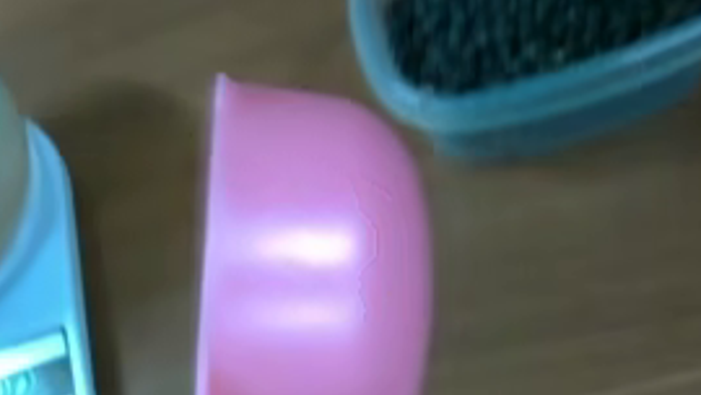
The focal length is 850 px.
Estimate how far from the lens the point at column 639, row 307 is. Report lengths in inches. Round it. 15 inches
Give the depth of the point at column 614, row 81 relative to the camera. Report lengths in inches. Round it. 14 inches
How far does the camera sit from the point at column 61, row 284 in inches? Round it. 16 inches
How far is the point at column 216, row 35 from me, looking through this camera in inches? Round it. 19 inches
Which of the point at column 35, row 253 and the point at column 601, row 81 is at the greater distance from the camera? the point at column 35, row 253
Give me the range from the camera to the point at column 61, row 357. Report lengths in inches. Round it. 15 inches
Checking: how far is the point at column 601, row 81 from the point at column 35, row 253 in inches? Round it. 11 inches
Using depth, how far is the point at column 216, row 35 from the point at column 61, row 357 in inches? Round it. 8 inches
